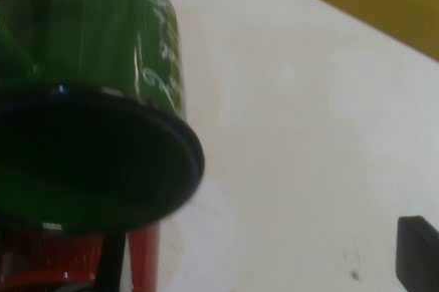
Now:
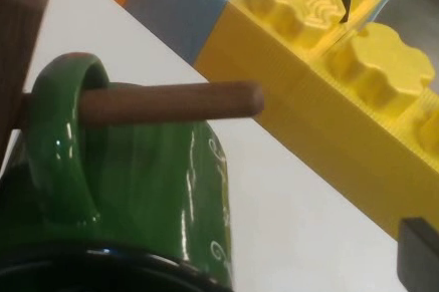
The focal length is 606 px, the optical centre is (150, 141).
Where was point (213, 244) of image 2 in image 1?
[145, 71]
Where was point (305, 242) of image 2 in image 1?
[335, 78]
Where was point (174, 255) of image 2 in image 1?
[108, 85]
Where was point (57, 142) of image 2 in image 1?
out of view
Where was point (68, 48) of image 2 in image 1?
out of view
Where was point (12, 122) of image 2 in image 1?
out of view
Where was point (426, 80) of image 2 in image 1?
out of view
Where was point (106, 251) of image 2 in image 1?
[48, 92]
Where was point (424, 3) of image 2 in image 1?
out of view
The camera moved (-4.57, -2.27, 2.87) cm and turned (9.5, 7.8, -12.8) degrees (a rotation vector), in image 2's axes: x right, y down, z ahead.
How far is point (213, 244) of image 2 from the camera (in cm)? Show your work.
Match in image 1: (145, 71)
Lens distortion: small
Corrected for the turn = (145, 71) rotated by (-9.5, -7.8, 12.8) degrees = (67, 162)
Disparity in x = 67 - 213 = -146 px
Pixels from centre = 67 - 150 = -83 px
Depth = (focal length * move right - pixels from centre * move ahead) / disparity = (606 * (-4.57) - (-83) * 2.87) / (-146) = (-2769.42 - (-238.21)) / (-146) = -2531.21 / (-146) = 17.3 cm
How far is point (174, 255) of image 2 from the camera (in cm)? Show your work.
Match in image 1: (108, 85)
Lens distortion: small
Corrected for the turn = (108, 85) rotated by (-9.5, -7.8, 12.8) degrees = (27, 168)
Disparity in x = 27 - 174 = -147 px
Pixels from centre = 27 - 150 = -123 px
Depth = (focal length * move right - pixels from centre * move ahead) / disparity = (606 * (-4.57) - (-123) * 2.87) / (-147) = (-2769.42 - (-353.01)) / (-147) = -2416.41 / (-147) = 16.4 cm
